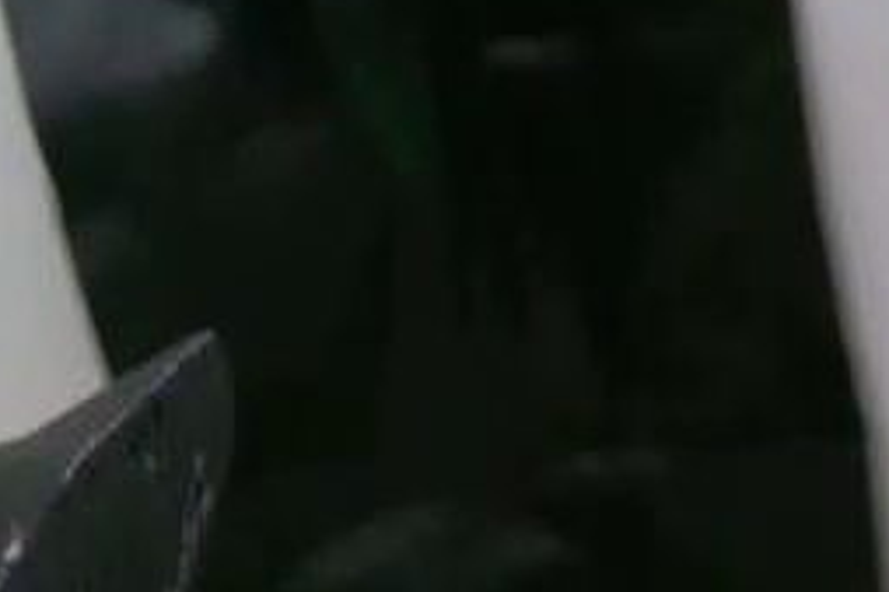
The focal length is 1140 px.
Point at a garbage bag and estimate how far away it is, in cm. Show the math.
Location: (400, 1)
Endpoints: (62, 208), (799, 96)
Size in the image = √((799 − 62)² + (208 − 96)²) = 745 px
Real size ≈ 26.7 cm
Distance from the camera = focal length × real size / size in the image = 1140 × 26.7 / 745 = 40.9 cm
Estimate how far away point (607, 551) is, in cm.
48.4
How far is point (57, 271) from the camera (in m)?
0.504
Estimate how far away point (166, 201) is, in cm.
42.0
